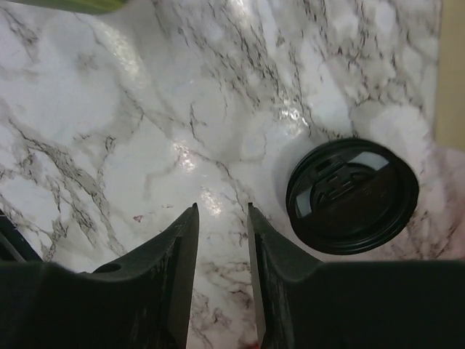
width across the black lid at (352, 194)	96 mm
distance camera to the black lid at (352, 194)	221 mm
